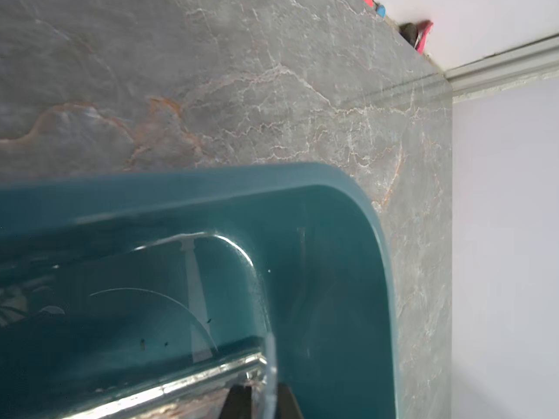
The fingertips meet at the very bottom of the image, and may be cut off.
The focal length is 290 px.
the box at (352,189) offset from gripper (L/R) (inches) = right 1.1
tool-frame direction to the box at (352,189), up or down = up
